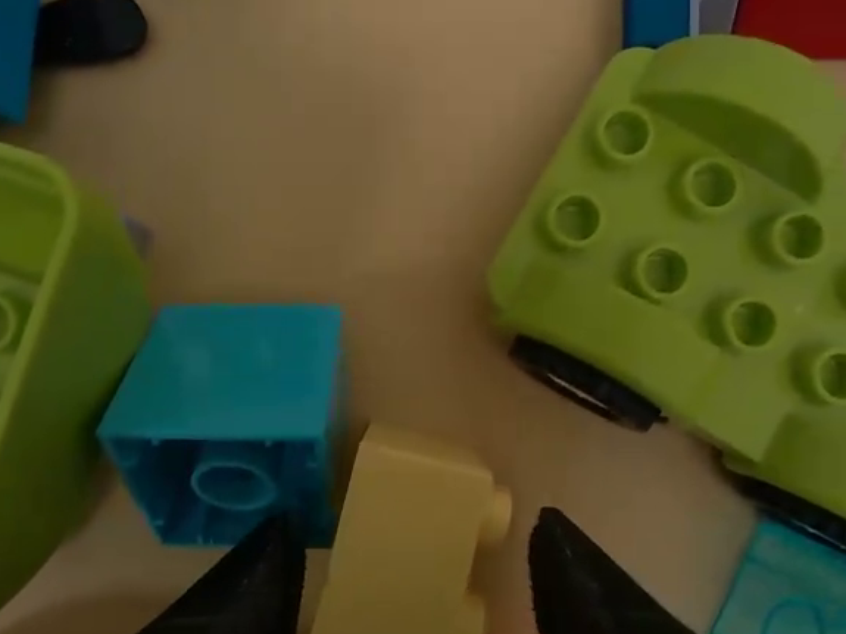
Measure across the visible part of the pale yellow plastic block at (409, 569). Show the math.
Physical size ~ 2.0 cm
Edges: (332, 550), (468, 585)
Size in the image = sqrt((468 - 332)**2 + (585 - 550)**2) = 140 px
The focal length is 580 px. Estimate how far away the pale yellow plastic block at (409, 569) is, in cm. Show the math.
Distance = focal length * physical size / size in the image = 580 * 2.0 / 140 = 8.3 cm
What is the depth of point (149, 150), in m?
0.12
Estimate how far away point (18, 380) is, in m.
0.07
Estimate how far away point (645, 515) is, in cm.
11.2
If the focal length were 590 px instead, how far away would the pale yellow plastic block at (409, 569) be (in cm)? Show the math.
Distance = focal length * physical size / size in the image = 590 * 2.0 / 140 = 8.4 cm
